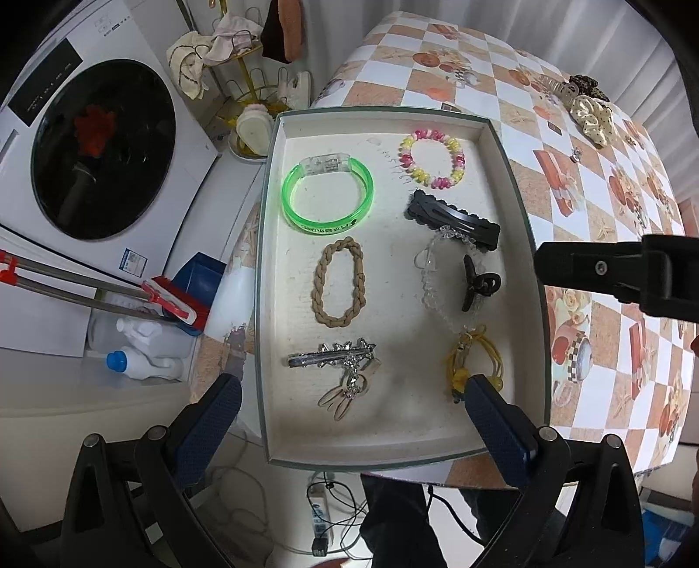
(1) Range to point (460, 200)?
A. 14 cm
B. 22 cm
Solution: B
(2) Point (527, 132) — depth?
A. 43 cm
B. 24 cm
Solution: B
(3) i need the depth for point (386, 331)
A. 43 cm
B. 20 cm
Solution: B
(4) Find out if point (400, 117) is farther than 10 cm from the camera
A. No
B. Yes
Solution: B
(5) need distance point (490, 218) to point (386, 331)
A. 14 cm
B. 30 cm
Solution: A
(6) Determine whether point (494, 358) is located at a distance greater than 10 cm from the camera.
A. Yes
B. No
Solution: A
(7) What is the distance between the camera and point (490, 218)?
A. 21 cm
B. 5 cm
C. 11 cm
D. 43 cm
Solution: A
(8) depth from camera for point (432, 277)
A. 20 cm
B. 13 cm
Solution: A
